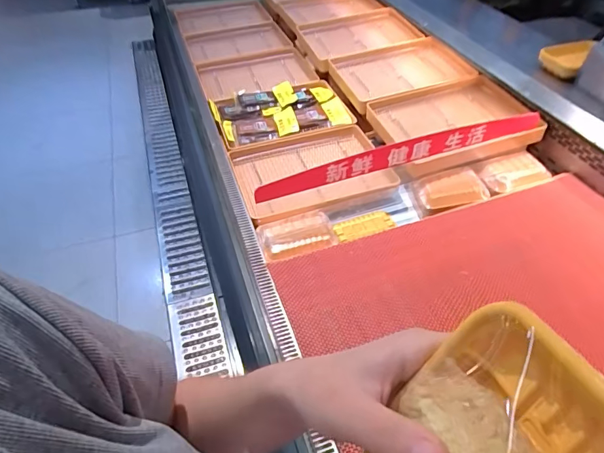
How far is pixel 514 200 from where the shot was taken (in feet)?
3.392

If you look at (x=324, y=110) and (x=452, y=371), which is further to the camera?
(x=324, y=110)

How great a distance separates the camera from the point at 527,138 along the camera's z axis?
111.6 centimetres

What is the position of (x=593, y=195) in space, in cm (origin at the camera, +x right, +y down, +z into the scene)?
(69.9, -7.5, 101.2)

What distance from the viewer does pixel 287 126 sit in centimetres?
131.3

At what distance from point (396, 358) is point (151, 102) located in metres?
2.797

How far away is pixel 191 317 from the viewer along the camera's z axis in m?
1.582

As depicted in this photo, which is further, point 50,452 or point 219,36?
point 219,36

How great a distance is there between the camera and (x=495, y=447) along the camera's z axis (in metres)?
0.152

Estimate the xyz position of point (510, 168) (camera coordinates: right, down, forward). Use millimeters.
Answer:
(532, -148, 1085)

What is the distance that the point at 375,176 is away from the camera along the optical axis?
1173mm

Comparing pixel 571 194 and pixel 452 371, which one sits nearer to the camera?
pixel 452 371

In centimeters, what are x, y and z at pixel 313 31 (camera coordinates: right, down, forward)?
(4.3, -73.4, 162.3)

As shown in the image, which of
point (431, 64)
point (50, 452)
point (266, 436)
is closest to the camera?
point (50, 452)

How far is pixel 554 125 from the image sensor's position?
3.653 ft

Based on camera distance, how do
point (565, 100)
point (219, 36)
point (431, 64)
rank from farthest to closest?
1. point (219, 36)
2. point (431, 64)
3. point (565, 100)

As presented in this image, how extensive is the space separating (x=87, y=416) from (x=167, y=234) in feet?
5.906

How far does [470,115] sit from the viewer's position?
1253 millimetres

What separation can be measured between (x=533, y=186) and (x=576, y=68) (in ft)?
0.938

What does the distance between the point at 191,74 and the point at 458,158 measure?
93.1 cm

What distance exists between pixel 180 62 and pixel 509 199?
117.3cm

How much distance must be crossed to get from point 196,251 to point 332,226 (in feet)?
3.126

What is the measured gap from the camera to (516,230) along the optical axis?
3.231ft
